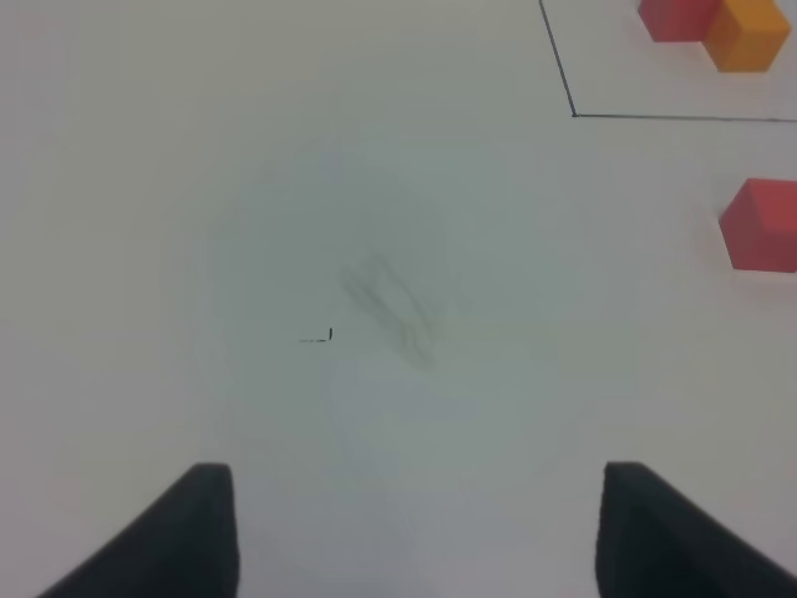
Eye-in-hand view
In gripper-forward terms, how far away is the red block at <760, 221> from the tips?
31.7 cm

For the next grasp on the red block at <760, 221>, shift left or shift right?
right

